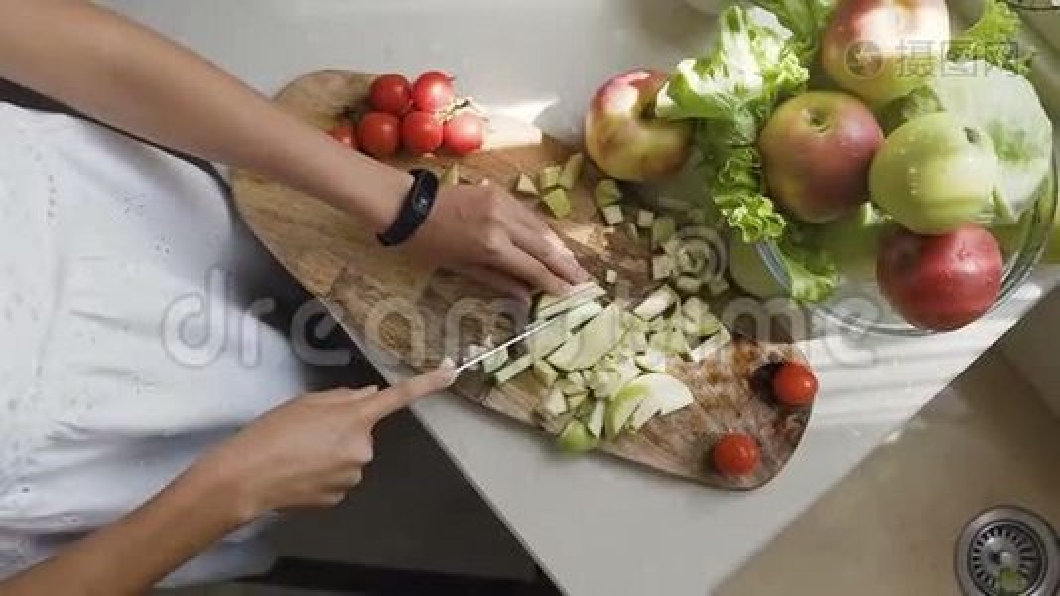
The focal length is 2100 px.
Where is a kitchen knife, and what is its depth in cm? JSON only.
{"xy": [513, 340], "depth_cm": 137.3}
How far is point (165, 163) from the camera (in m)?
1.39
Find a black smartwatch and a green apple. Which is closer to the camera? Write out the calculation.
Black smartwatch: pixel (413, 209), depth ≈ 136.9 cm
Green apple: pixel (933, 173), depth ≈ 124.2 cm
Compare the depths: 124.2 < 136.9
Answer: green apple
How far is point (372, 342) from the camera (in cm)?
138.3
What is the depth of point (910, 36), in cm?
129.4
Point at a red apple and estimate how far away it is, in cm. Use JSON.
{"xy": [820, 153], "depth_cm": 128.4}
